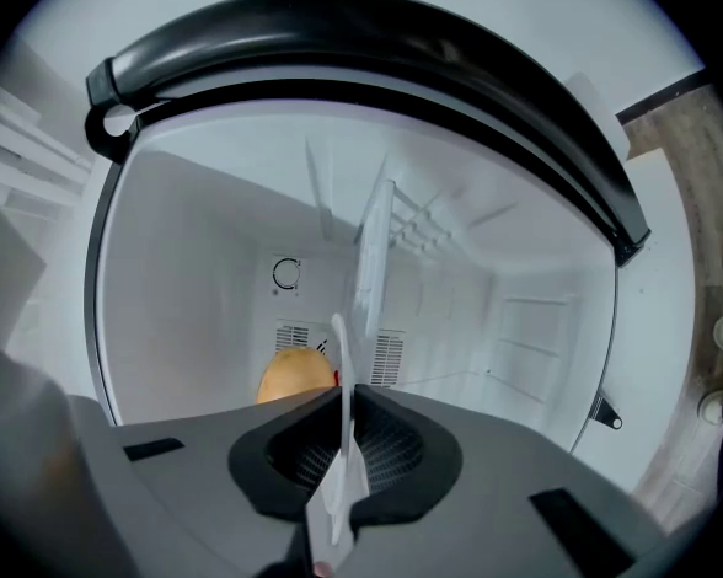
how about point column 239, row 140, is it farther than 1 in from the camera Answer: Yes.
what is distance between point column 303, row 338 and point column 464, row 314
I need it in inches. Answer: 10.4
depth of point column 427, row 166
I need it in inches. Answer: 3.4
